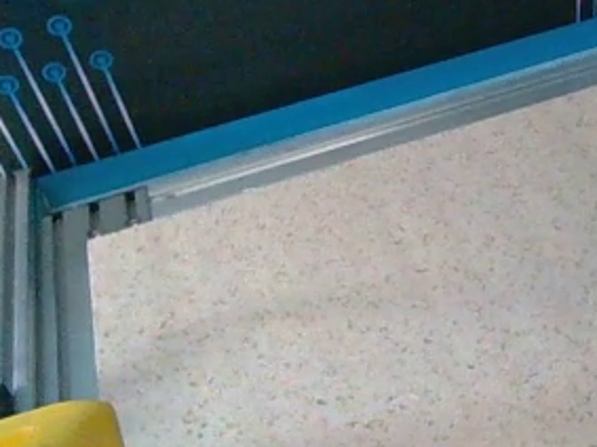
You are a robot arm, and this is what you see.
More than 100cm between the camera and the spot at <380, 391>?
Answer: nope
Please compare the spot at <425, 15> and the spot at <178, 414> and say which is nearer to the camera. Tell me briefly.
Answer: The spot at <178, 414>, by the look of it.
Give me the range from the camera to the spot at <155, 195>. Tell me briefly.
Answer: 72.6cm, roughly.
